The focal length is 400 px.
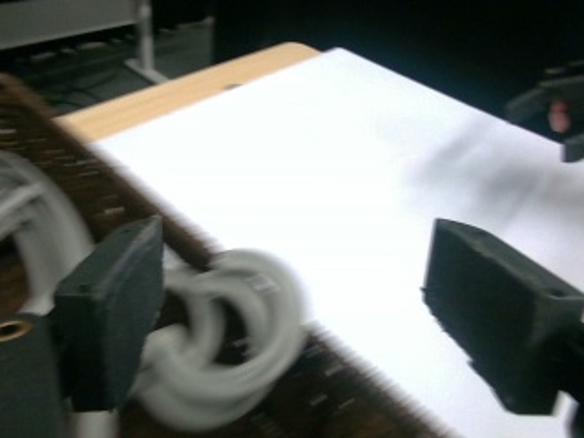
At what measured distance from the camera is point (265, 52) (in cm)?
73.1

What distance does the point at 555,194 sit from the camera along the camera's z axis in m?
0.52

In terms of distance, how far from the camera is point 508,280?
0.07m

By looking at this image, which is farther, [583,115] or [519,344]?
[583,115]

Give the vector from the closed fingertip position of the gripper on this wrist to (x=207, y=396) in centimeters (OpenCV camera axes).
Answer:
(-4.1, 7.6, 6.9)

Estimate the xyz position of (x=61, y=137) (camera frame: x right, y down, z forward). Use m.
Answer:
(-0.145, -0.051, 0.237)

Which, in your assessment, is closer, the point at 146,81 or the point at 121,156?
the point at 121,156

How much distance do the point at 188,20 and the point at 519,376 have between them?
284.1 cm

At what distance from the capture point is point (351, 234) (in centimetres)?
40.0

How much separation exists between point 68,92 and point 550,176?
6.122 ft

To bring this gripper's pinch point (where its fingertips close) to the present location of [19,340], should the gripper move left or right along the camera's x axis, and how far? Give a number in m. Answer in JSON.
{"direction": "left", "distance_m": 0.042}

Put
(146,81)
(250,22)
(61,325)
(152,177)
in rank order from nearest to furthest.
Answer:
(61,325) → (152,177) → (250,22) → (146,81)

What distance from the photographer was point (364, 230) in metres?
0.41

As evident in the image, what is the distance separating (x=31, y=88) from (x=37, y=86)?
0.096 feet

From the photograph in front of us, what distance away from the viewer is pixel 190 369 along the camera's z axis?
19.0cm

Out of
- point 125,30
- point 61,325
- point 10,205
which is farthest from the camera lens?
point 125,30

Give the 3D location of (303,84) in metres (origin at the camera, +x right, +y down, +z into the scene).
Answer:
(0.017, -0.208, 0.616)

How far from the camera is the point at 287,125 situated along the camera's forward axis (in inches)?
20.55

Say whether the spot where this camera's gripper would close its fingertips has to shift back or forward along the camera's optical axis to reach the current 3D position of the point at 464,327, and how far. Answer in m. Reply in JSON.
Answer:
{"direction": "back", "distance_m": 0.027}

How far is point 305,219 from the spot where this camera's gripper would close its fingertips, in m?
0.29

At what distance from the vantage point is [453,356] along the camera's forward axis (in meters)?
0.32

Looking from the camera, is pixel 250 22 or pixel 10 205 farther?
pixel 250 22

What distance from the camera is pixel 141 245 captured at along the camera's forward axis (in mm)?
80

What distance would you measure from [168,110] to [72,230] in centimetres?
32.3

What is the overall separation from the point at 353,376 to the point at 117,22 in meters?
2.05

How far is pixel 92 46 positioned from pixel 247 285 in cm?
236.7

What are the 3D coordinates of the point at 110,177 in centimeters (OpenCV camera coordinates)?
(-10.5, -2.4, 22.1)
